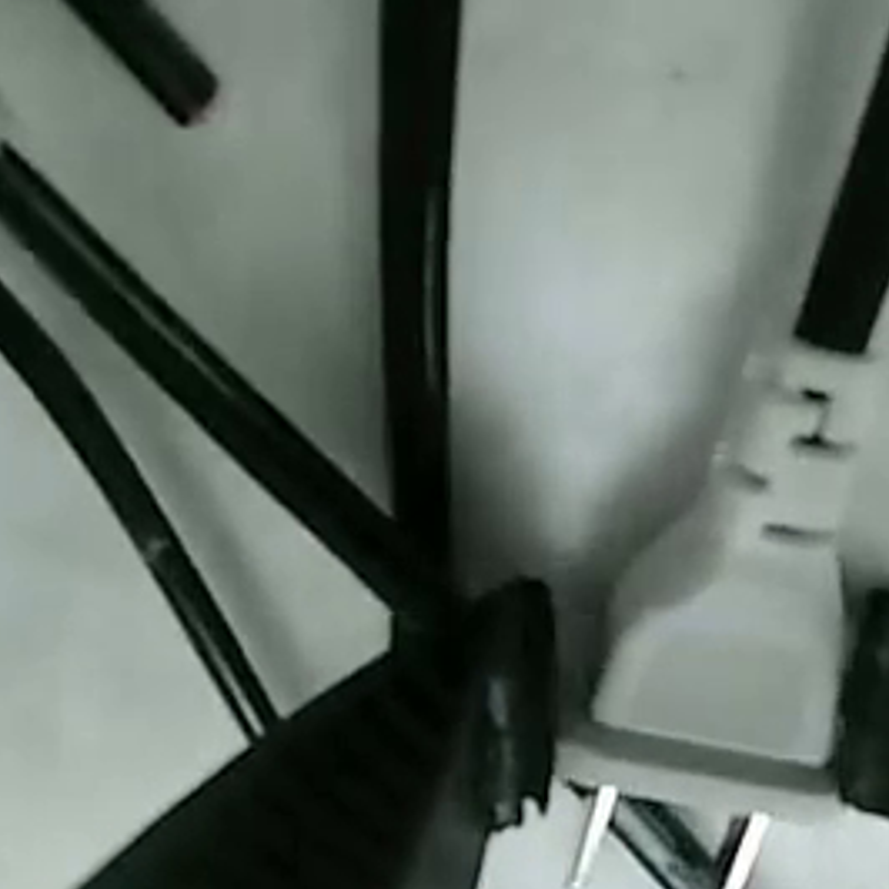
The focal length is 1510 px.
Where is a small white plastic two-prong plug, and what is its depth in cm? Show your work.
Location: (713, 706)
Endpoints: (610, 617), (843, 636)
Size in pixels = √((843 - 610)² + (636 - 617)²) = 234 px
Actual size ≈ 1.8 cm
Depth = focal length · actual size / size in pixels = 1510 · 1.8 / 234 = 11.6 cm
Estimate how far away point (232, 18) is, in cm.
10.2
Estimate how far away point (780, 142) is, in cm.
10.3
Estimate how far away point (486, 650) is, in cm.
11.7
